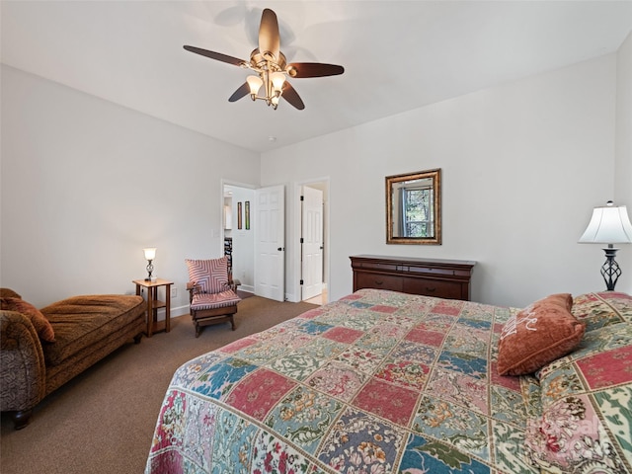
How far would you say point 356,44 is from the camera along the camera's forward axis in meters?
2.17

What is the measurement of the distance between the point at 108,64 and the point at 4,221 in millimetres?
1833

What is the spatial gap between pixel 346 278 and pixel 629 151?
124 inches

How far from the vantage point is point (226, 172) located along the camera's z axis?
4.48 m

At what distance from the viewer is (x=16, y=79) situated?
8.29 feet

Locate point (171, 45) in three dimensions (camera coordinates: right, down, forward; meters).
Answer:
(-1.24, -1.64, 2.18)

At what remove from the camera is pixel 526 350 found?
930 millimetres

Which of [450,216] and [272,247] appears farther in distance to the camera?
[272,247]

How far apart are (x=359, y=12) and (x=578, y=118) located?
2.33 m

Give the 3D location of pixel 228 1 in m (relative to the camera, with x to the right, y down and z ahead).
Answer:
(-0.60, -1.63, 1.76)

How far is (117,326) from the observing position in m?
2.43

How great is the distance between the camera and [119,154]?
3246mm

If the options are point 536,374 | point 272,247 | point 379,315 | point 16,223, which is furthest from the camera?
point 272,247

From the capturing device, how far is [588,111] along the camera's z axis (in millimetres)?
2398

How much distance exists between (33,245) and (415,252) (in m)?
4.33

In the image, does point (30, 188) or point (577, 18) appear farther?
point (30, 188)

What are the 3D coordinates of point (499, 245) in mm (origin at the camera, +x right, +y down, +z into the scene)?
(2046, 94, 2842)

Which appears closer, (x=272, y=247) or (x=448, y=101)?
(x=448, y=101)

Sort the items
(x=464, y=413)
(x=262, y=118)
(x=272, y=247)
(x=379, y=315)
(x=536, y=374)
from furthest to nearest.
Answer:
(x=272, y=247) > (x=262, y=118) > (x=379, y=315) > (x=536, y=374) > (x=464, y=413)

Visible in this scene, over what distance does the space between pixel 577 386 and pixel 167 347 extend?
3.26 m

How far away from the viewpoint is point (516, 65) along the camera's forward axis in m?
2.47

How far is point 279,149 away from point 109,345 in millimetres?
3835

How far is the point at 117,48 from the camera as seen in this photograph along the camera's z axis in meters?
2.23
